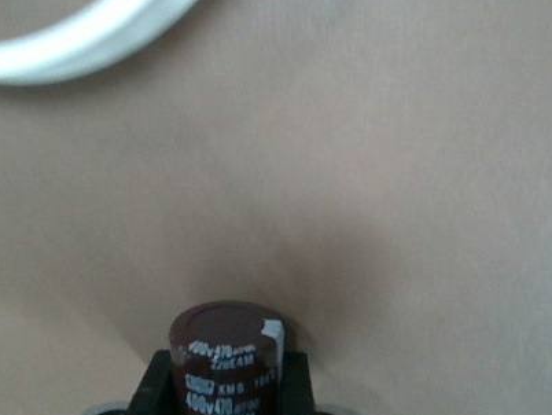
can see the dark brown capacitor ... Yes.
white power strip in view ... No.
